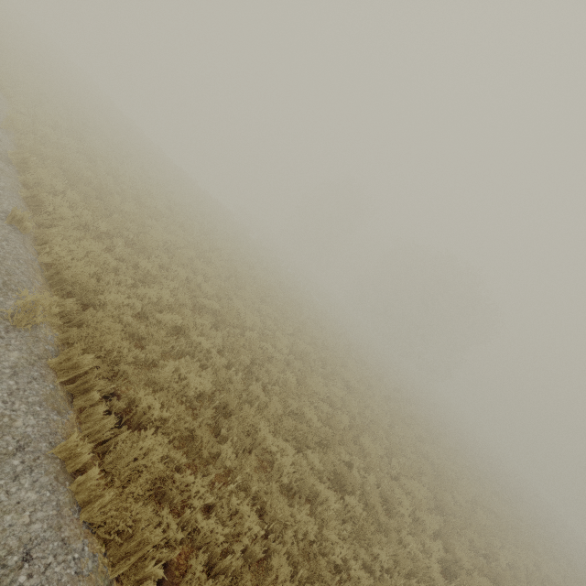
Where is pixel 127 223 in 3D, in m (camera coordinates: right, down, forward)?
(-5.65, -2.36, 10.02)

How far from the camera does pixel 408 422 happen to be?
17500mm

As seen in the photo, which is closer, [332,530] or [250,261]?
[332,530]

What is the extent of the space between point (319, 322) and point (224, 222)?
38.9ft

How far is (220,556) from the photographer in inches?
166

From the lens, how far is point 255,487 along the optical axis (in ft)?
16.8

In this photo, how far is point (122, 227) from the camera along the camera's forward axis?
980cm

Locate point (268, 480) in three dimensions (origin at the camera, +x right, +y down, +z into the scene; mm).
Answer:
(-499, 3854, 6031)

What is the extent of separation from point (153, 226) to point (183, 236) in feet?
6.74

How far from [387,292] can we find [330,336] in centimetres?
2927

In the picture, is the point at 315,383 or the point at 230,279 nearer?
the point at 315,383

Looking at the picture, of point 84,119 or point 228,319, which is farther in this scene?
point 84,119

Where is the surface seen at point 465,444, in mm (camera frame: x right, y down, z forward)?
(16061, 14101, 27266)

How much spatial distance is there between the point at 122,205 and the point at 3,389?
29.5 ft

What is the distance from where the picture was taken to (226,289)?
11852 millimetres

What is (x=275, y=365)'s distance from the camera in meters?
9.74

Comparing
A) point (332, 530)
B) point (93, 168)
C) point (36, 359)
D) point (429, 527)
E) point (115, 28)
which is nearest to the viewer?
point (36, 359)

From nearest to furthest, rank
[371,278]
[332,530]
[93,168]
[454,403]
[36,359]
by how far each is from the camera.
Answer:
[36,359]
[332,530]
[93,168]
[371,278]
[454,403]

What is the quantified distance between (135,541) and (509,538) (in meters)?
18.8

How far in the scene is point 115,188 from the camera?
12.4m

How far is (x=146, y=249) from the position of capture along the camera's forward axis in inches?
383
